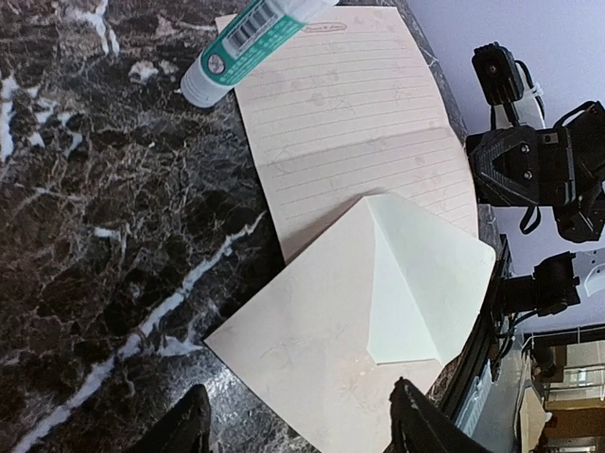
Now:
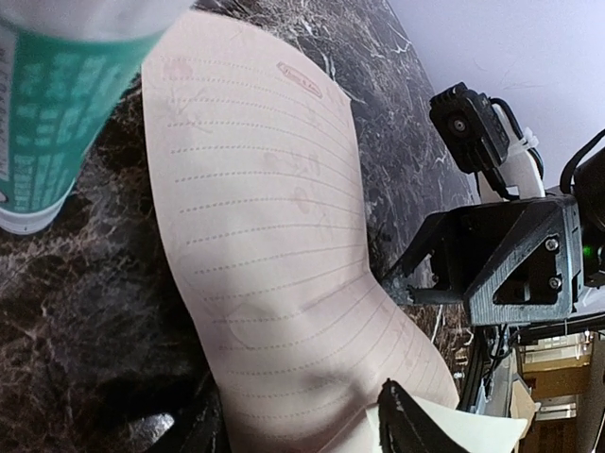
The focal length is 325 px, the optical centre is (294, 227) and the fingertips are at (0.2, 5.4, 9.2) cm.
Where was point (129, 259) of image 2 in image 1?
[232, 134]
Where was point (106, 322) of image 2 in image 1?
[216, 160]
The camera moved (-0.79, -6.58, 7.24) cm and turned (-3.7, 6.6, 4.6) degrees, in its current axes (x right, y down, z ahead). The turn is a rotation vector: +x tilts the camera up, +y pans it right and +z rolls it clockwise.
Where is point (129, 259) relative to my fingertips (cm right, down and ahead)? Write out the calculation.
Match in image 1: (232, 134)
Lens distortion: too large to triangulate
Depth by eye ~ 8.7 cm
Right of the camera ~ -4.9 cm
Down from the camera ~ 0.9 cm
From the fingertips = (right, down, depth) - fingertips = (-4.9, 0.9, 8.7) - (0.2, 5.4, 9.2) = (-5.1, -4.5, -0.5) cm
Between the fingers? no
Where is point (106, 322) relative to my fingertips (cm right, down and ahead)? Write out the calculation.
Match in image 1: (216, 160)
Lens distortion: too large to triangulate
Depth by eye ~ 7.7 cm
Right of the camera ~ -5.2 cm
Down from the camera ~ 2.6 cm
From the fingertips = (right, down, depth) - fingertips = (-5.2, 2.6, 7.7) - (0.2, 5.4, 9.2) = (-5.4, -2.8, -1.5) cm
Between the fingers? no
